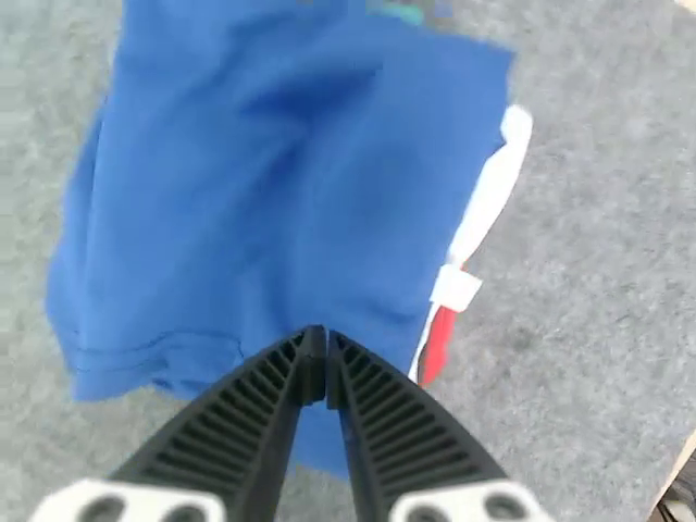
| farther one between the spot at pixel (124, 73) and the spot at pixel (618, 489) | The spot at pixel (618, 489). |
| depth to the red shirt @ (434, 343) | 21.9 cm. |
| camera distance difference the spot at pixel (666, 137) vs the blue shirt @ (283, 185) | 6.2 cm. |
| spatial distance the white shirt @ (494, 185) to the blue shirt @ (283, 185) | 8.0 cm. |
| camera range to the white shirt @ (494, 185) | 18.4 cm. |
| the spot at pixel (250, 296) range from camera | 19.5 cm. |
